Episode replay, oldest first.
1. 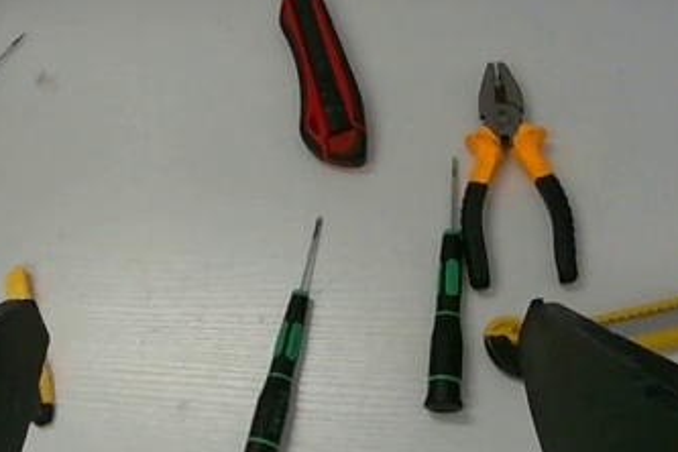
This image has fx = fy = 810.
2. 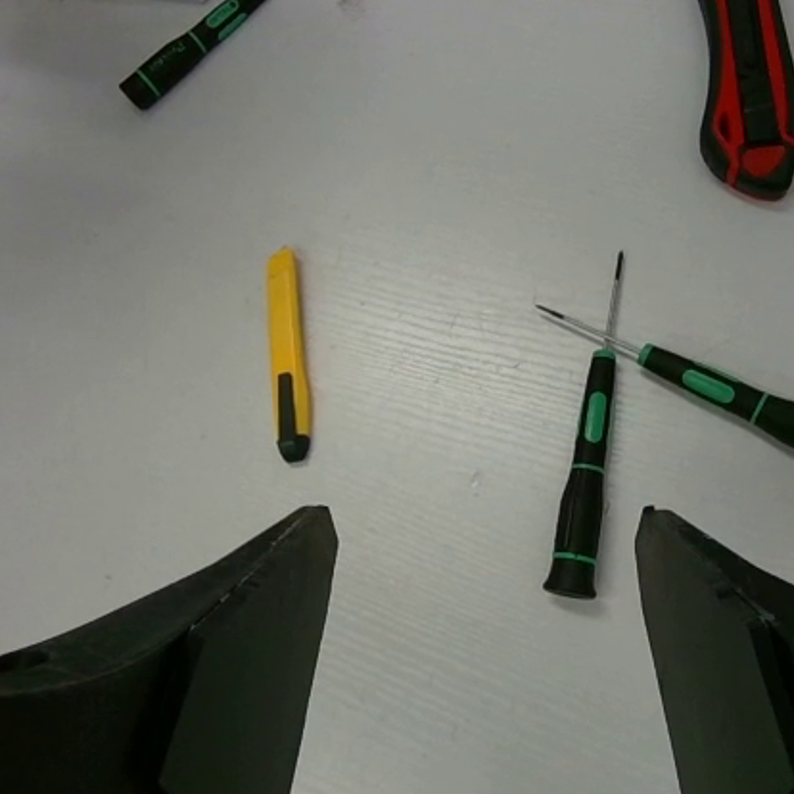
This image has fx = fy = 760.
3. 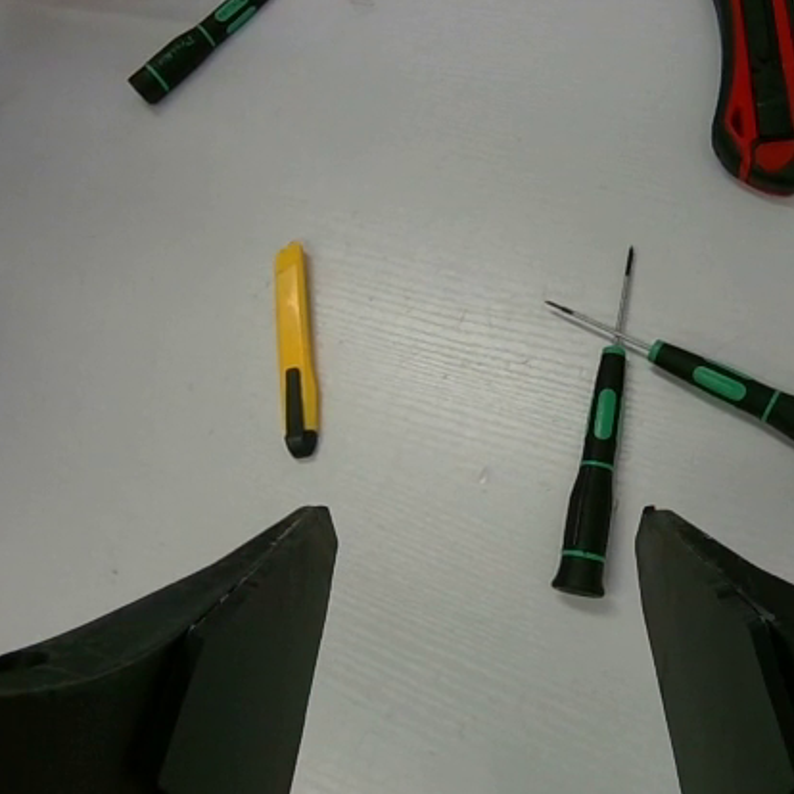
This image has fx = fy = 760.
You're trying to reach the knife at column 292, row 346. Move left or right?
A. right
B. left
B
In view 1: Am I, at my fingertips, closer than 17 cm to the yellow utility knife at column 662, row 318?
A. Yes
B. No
B
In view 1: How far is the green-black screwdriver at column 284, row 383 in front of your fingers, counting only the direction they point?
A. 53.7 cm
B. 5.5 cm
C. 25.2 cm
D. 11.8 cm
D
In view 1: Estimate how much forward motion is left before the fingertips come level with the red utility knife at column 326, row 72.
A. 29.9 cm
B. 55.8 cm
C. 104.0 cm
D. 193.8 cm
A
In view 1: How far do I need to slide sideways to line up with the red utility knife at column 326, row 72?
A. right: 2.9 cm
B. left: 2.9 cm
A
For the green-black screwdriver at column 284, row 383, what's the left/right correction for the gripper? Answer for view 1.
right: 0.3 cm
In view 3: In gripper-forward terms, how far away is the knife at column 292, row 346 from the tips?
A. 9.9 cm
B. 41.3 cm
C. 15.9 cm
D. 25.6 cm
C
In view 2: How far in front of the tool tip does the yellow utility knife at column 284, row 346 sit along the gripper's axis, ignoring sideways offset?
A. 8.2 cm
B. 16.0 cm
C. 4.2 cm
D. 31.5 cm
B
